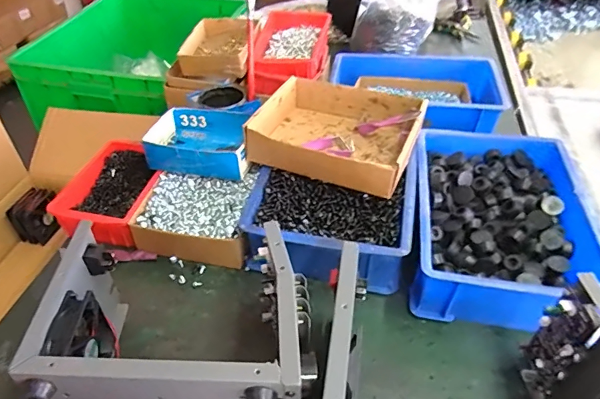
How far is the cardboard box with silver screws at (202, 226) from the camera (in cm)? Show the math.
Opposite edges: (138, 248), (259, 173)
Actual size ≈ 20.8 cm
Size in pixels = √((259 - 138)² + (248 - 173)²) = 142 px
Focal length ≈ 440 px
Distance from the camera = focal length · actual size / size in pixels = 440 · 20.8 / 142 = 64.5 cm
